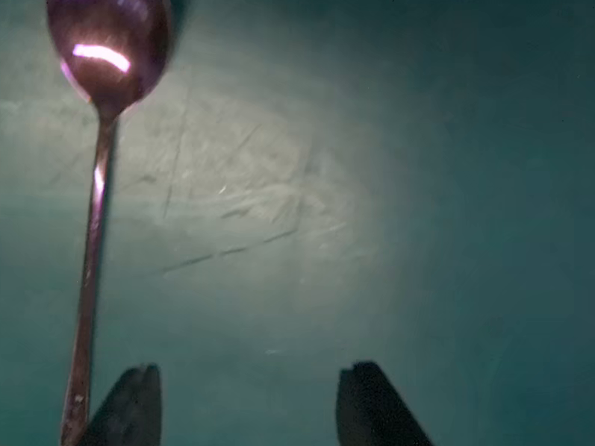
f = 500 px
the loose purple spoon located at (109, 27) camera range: 13.8 centimetres.
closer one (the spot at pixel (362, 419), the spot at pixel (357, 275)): The spot at pixel (362, 419).
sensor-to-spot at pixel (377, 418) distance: 8.8 centimetres.
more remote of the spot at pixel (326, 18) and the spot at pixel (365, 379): The spot at pixel (326, 18).
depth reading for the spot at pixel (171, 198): 18.2 centimetres.
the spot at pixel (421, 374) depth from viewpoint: 22.5 centimetres.
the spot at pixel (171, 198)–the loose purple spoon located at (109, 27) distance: 6.4 centimetres.
